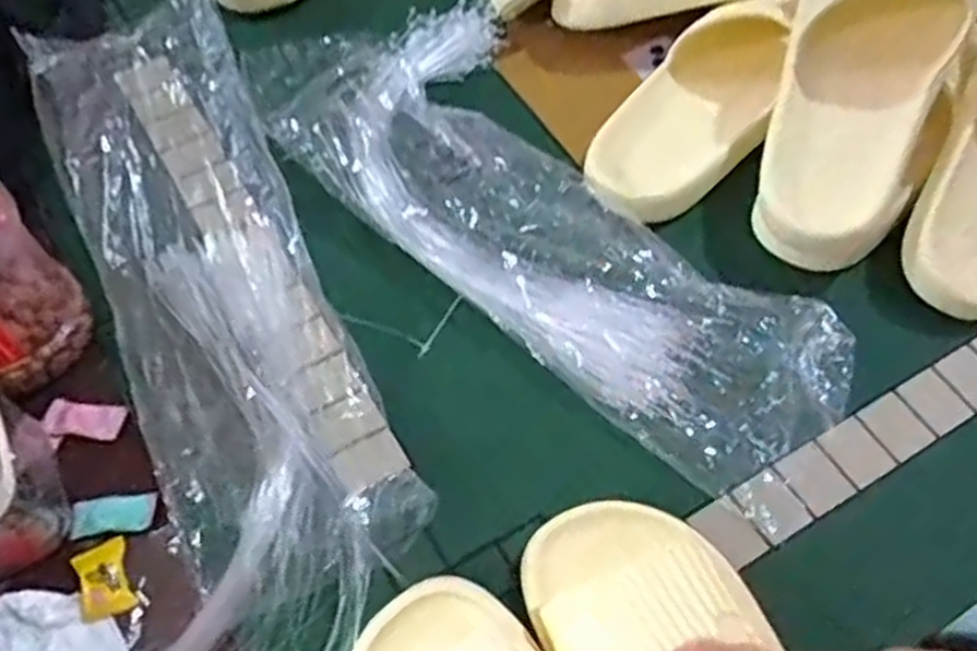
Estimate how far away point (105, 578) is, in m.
0.432
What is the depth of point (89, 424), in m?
0.482
